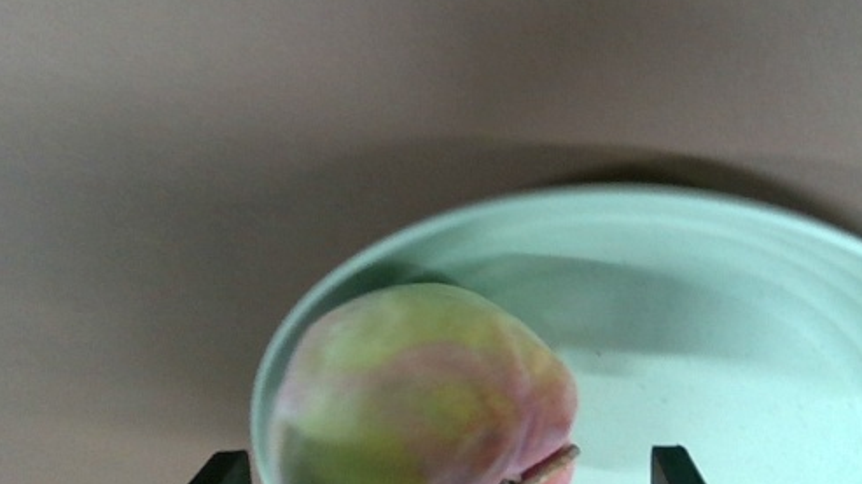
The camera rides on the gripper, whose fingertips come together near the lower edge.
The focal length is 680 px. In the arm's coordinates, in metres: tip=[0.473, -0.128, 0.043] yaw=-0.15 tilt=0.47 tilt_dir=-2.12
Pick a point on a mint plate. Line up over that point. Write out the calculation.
Mint plate: pixel (808, 355)
Where the gripper would land: (452, 463)
Error right in the picture ≈ 0.087 m
Error up in the picture ≈ 0.015 m
Picture right, in the arm's axes = (cos(yaw), sin(yaw)) = (cos(-0.15), sin(-0.15)) = (0.989, -0.149)
Picture up, in the arm's axes = (-sin(yaw), cos(yaw)) = (0.149, 0.989)
Move = error right × picture right + error up × picture up = 0.087 × (0.989, -0.149) + 0.015 × (0.149, 0.989) = (0.088, 0.002) m
Goal = tip + move = (0.473, -0.128) + (0.088, 0.002) = (0.561, -0.126) m
Length of the move = √(0.088² + 0.002²) = 0.088 m
Lined up already (within 0.02 m)? 0.088 ≥ 0.02, so no
